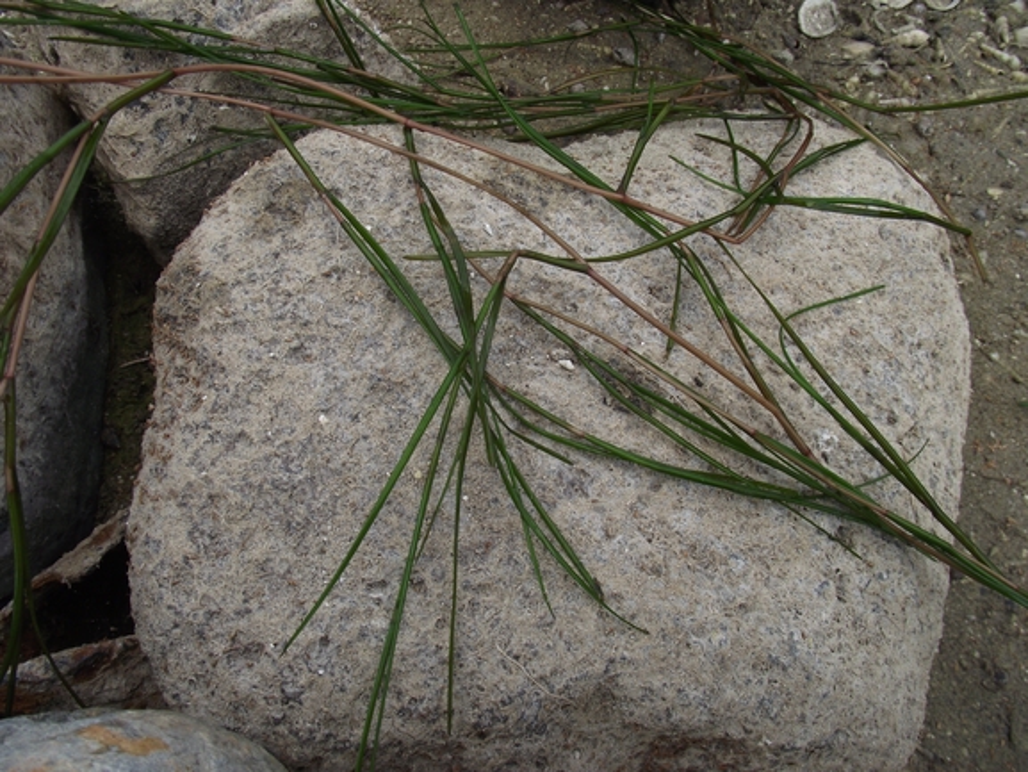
Operator: What's the camera depth reading for point (x=879, y=70)? A rough figure will do.
Robot: Roughly 911 mm
Operator: the depth at point (x=1003, y=346)? A rough figure will do.
Robot: Roughly 849 mm
Operator: What's the depth of the large gray rock at (x=649, y=539) in this frame? A rough figure will do.
Robot: Roughly 620 mm
Operator: What distance is point (x=925, y=425) from the camera at? A rough figure will do.
Robot: Roughly 675 mm
Operator: How far does point (x=526, y=434) lie from the point of view of this shot? A rough figure will do.
Robot: Roughly 628 mm
Operator: Straight-line distance, point (x=925, y=425) to the large gray rock at (x=649, y=539)? A rough figure will do.
Robot: Roughly 153 mm
